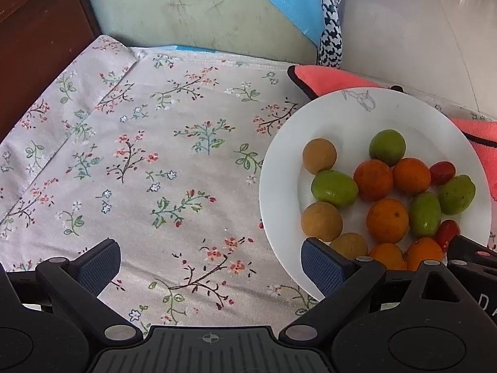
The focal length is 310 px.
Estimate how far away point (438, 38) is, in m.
0.86
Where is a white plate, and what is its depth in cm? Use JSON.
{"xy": [348, 118], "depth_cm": 25.8}
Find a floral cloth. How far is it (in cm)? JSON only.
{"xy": [143, 148], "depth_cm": 30.1}
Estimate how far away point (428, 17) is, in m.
0.95
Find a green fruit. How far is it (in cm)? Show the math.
Location: (334, 187)
Edges: (329, 203), (340, 171)
Size in pixels = sqrt((340 - 329)**2 + (203 - 171)**2) = 34 px
Real size ~ 2.4 cm
Distance = focal length * real size / size in pixels = 310 * 2.4 / 34 = 21.9 cm
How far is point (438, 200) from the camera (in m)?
0.19
